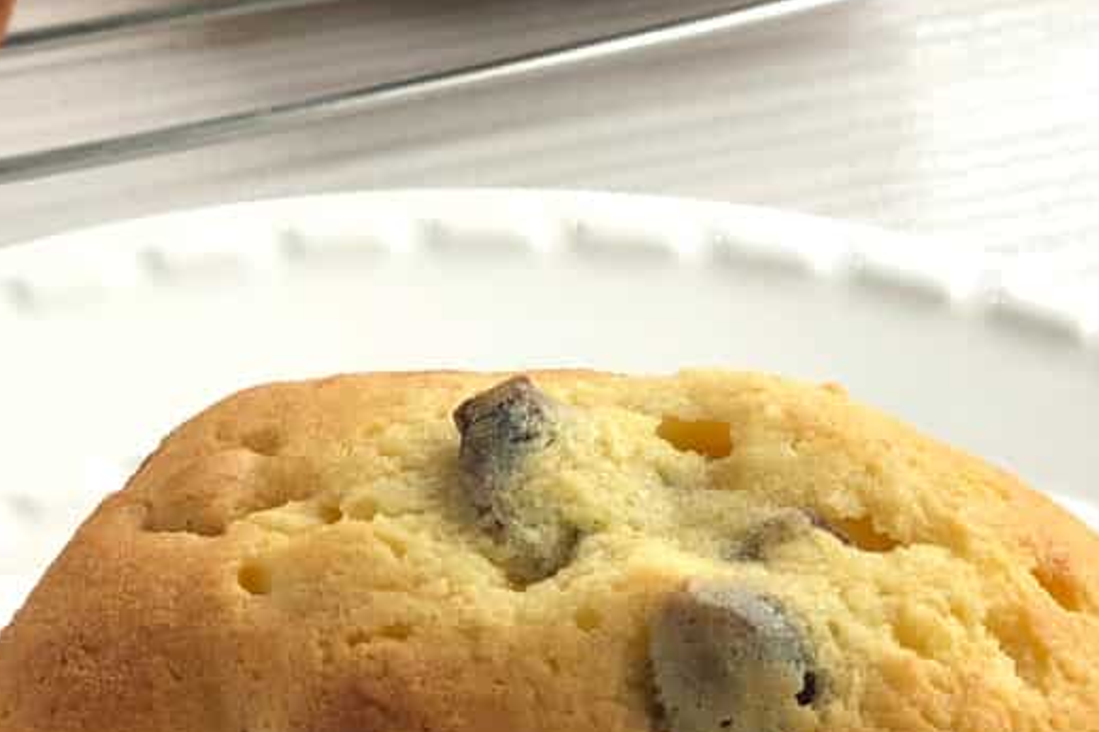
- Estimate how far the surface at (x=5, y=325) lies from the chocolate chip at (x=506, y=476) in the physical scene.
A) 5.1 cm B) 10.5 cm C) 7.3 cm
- C) 7.3 cm
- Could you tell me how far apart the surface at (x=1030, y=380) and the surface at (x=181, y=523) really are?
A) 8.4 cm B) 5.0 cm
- A) 8.4 cm
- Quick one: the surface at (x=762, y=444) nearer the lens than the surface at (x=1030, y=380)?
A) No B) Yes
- B) Yes
